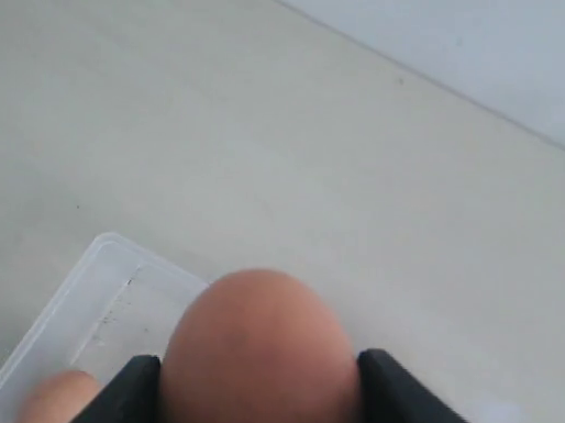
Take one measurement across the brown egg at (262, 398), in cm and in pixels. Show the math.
Physical size ~ 3.7 cm
Endpoints: (161, 398), (359, 398)
Apparent size = 359 - 161 = 198 px
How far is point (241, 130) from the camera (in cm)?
39.3
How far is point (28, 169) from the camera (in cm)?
38.4
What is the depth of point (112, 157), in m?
0.387
